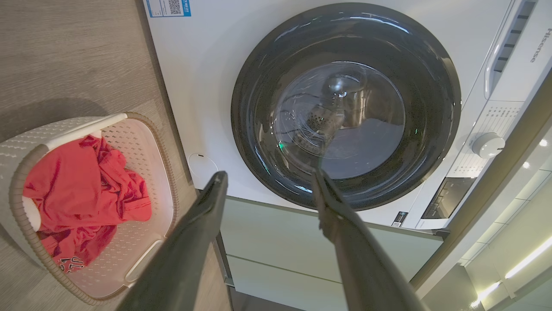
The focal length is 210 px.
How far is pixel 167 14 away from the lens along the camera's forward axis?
1.503 feet

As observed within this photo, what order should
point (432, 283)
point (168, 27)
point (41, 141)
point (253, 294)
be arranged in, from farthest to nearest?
1. point (253, 294)
2. point (432, 283)
3. point (168, 27)
4. point (41, 141)

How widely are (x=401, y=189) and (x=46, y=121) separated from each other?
0.716 m

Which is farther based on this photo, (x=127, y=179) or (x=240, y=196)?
(x=240, y=196)

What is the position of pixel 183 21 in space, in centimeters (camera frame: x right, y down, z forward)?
(-20.1, -27.8, 45.7)

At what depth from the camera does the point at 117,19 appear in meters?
0.437

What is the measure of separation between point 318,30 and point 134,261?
1.819 feet

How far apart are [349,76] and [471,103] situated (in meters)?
0.235

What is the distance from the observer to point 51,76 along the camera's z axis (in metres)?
0.338

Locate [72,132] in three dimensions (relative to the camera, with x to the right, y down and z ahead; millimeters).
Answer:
(-250, -20, 252)

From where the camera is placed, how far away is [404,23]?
330 mm

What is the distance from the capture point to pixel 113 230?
44.1 centimetres

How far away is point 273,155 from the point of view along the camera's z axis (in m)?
0.554

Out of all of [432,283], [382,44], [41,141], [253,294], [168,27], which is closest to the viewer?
[41,141]

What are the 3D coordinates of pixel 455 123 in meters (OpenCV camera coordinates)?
(0.336, -0.048, 0.385)

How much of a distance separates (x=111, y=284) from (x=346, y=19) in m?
0.606

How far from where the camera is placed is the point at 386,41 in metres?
0.355

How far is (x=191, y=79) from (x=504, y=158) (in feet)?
2.434

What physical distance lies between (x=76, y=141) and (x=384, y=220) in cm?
73.4

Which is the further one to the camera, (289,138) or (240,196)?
(240,196)

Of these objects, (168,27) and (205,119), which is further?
(205,119)

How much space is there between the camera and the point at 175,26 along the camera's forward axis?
46.8cm

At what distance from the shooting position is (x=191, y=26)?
1.501 ft
